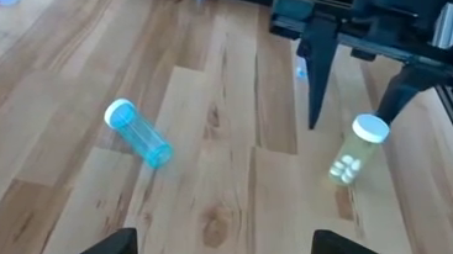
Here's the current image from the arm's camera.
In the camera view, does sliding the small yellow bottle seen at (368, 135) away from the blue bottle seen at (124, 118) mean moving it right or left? Right.
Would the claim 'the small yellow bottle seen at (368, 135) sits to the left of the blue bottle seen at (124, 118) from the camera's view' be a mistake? Yes.
